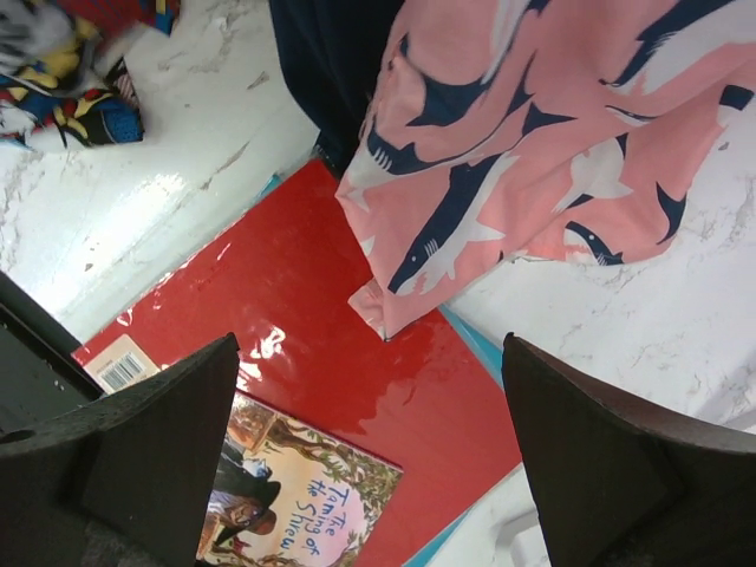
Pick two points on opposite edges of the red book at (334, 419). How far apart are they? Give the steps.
Physical size ≈ 30.0 cm
Opposite edges: (195, 257), (434, 534)
Apparent size = sqrt((434 - 195)^2 + (534 - 257)^2) = 366 px
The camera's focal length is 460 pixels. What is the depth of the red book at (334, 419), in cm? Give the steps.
Distance from the camera = focal length * physical size / apparent size = 460 * 30.0 / 366 = 37.7 cm
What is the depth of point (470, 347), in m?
0.382
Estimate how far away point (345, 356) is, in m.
0.365
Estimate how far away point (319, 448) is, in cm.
36.3
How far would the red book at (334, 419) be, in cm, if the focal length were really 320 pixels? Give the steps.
Distance from the camera = focal length * physical size / apparent size = 320 * 30.0 / 366 = 26.2 cm
